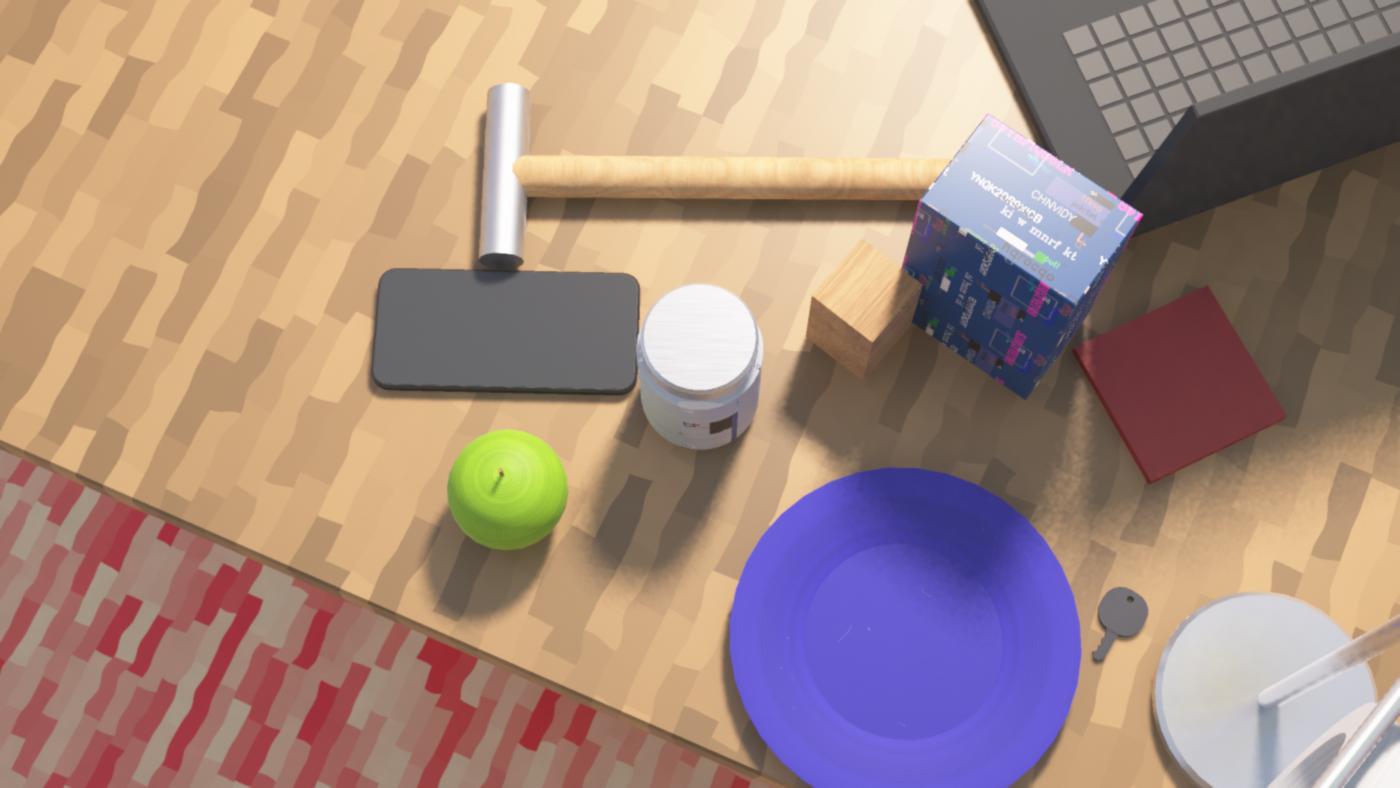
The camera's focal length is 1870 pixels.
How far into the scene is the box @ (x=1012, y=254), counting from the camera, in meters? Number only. 0.956
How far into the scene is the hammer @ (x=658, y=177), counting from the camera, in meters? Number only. 1.114
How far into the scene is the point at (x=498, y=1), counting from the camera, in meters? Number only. 1.179
